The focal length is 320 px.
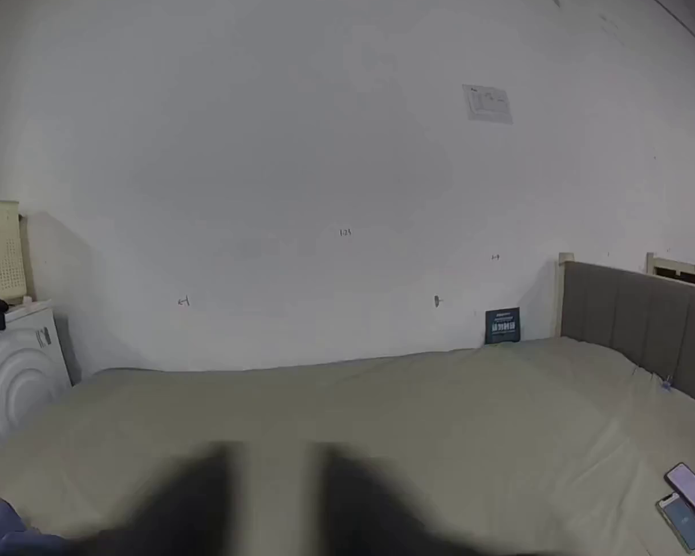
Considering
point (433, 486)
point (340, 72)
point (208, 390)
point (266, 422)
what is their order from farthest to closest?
point (340, 72), point (208, 390), point (266, 422), point (433, 486)

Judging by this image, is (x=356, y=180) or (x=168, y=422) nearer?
(x=168, y=422)

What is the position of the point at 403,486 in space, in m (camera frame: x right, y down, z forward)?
(0.119, 0.370, 0.507)

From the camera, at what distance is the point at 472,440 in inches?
24.72

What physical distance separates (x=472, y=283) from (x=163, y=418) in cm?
119.5

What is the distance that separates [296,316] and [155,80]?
1.15 meters

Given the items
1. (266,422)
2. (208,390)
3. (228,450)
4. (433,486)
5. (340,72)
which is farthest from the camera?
(340,72)

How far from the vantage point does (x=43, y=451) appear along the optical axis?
0.47 m

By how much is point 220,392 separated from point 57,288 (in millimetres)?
970

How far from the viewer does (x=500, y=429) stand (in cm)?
65.4

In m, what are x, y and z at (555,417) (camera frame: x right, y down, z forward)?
(0.535, 0.319, 0.660)

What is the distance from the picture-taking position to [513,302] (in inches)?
51.02

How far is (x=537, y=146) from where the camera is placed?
123.6 centimetres

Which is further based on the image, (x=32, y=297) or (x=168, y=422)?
(x=32, y=297)

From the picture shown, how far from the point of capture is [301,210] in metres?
1.16

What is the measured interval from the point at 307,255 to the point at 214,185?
0.43 m

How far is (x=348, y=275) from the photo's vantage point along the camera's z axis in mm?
1199

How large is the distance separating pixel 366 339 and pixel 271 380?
40.8 centimetres

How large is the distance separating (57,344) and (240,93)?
1268 mm

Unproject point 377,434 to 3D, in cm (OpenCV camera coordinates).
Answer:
(8.0, 34.9, 67.8)

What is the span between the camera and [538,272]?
50.97 inches

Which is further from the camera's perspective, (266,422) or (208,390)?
(208,390)

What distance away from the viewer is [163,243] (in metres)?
1.10
